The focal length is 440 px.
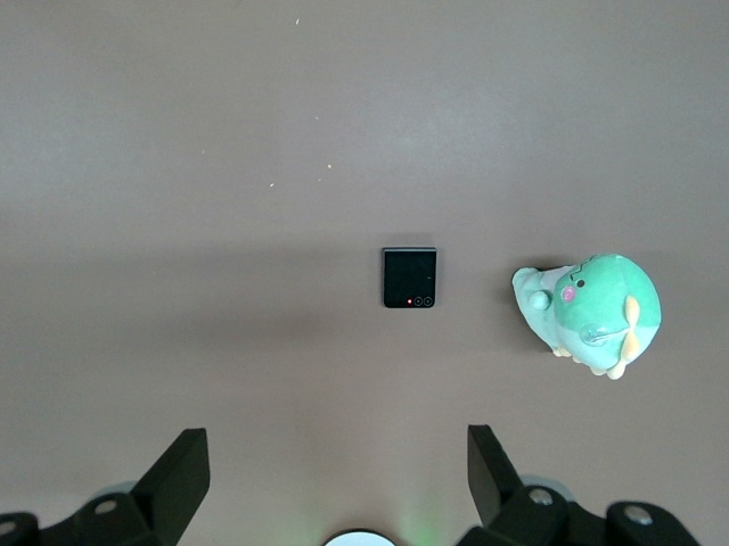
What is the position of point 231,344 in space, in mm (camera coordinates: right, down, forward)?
(-194, 100, 631)

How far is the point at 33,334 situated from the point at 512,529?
74.2 cm

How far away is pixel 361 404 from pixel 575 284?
0.35m

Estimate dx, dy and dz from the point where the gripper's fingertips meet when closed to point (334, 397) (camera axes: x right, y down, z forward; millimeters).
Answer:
(-38, 121, 485)

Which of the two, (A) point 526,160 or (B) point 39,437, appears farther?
(B) point 39,437

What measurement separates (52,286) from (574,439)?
79.2 cm

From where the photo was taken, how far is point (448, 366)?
2.095ft

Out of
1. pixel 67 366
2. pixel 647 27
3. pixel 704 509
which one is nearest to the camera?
pixel 647 27

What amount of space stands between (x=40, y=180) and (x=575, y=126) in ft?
2.33

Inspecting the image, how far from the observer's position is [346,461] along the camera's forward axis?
671 mm

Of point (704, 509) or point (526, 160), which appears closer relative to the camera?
point (526, 160)

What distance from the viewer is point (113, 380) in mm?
644

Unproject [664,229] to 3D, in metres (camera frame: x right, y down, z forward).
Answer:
(0.405, -0.062, 0.595)

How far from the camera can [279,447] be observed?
0.67m

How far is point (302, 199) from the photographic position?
58.9 cm

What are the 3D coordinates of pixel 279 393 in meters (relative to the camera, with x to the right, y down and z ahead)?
(-0.129, 0.174, 0.647)

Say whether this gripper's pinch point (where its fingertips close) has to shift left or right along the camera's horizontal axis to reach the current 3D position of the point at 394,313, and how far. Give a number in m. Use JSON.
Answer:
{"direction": "right", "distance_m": 0.050}

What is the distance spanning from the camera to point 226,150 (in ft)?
1.89

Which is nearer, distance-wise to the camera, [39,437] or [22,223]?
[22,223]

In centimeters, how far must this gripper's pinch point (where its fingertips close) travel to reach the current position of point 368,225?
45.1

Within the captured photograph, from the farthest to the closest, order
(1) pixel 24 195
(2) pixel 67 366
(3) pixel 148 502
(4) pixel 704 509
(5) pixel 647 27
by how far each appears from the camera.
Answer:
(4) pixel 704 509 > (2) pixel 67 366 > (1) pixel 24 195 > (5) pixel 647 27 > (3) pixel 148 502

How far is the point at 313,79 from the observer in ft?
1.83

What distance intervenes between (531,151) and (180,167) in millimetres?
462

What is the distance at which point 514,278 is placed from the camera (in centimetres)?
60.3

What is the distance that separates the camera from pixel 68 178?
583 mm

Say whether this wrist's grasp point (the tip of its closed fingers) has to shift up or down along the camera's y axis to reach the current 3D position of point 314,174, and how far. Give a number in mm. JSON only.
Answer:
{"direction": "up", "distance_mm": 192}

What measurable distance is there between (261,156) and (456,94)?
26.4 centimetres
